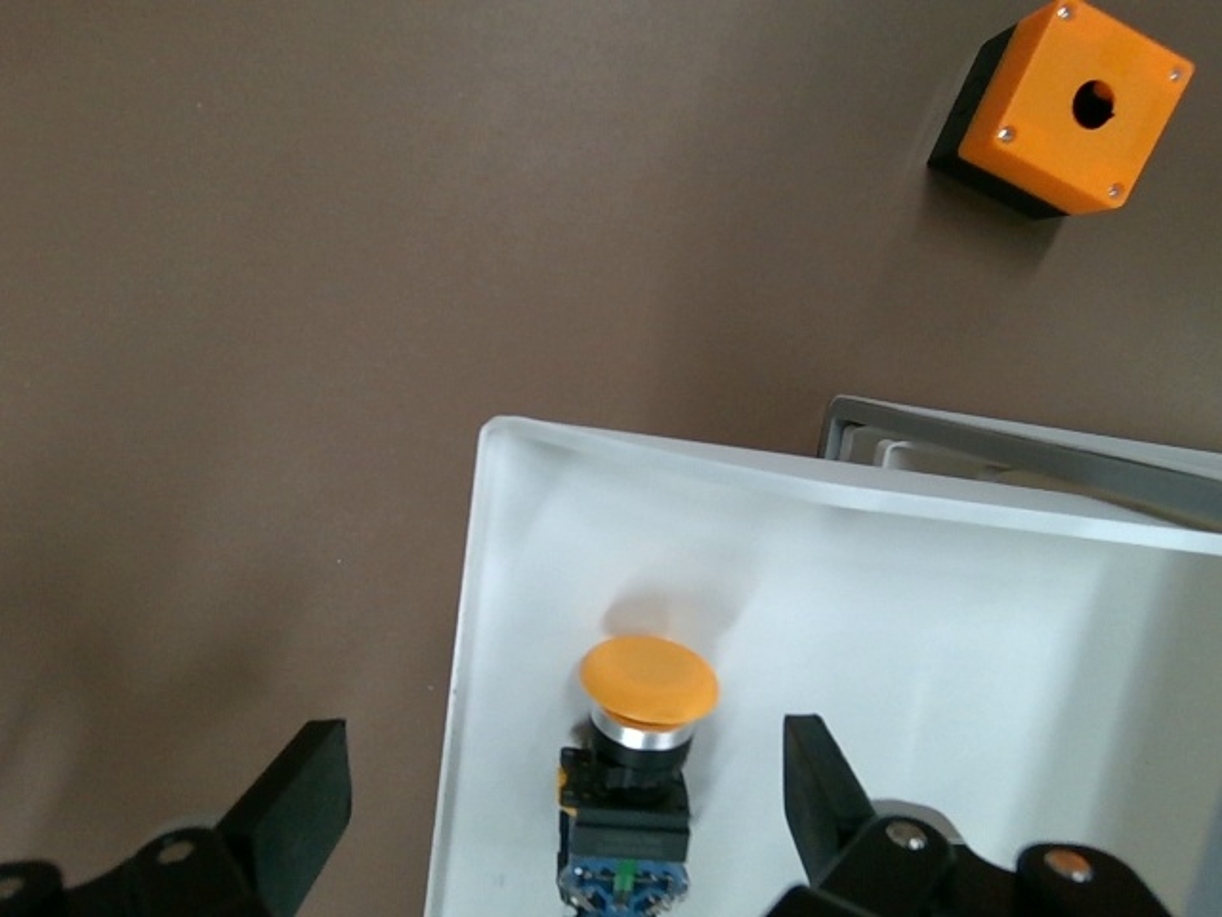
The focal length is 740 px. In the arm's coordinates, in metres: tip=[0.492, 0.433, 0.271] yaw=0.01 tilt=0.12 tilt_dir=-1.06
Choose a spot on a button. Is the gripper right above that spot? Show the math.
Button: at (646, 711)
Spot straight below the gripper: (566, 633)
Gap right in the image ≈ 0.021 m
Gap up in the image ≈ -0.013 m
Image right, in the arm's axes = (cos(yaw), sin(yaw)) = (cos(0.01), sin(0.01)) = (1.000, 0.010)
Image up, in the arm's axes = (-sin(yaw), cos(yaw)) = (-0.010, 1.000)
Move = gap right × image right + gap up × image up = 0.021 × (1.000, 0.010) + (-0.013) × (-0.010, 1.000) = (0.021, -0.013) m
Goal = tip + move = (0.492, 0.433) + (0.021, -0.013) = (0.513, 0.420) m
Length of the move = √(0.021² + (-0.013)²) = 0.025 m
Lined up (within 0.02 m)? 0.025 ≥ 0.02, so no
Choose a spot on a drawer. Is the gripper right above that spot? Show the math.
Drawer: at (860, 631)
Spot straight below the gripper: (566, 633)
Gap right in the image ≈ 0.089 m
Gap up in the image ≈ -0.005 m
Image right, in the arm's axes = (cos(yaw), sin(yaw)) = (cos(0.01), sin(0.01)) = (1.000, 0.010)
Image up, in the arm's axes = (-sin(yaw), cos(yaw)) = (-0.010, 1.000)
Move = gap right × image right + gap up × image up = 0.089 × (1.000, 0.010) + (-0.005) × (-0.010, 1.000) = (0.089, -0.004) m
Goal = tip + move = (0.492, 0.433) + (0.089, -0.004) = (0.581, 0.429) m
Length of the move = √(0.089² + (-0.004)²) = 0.089 m
Lined up (within 0.02 m)? 0.089 ≥ 0.02, so no
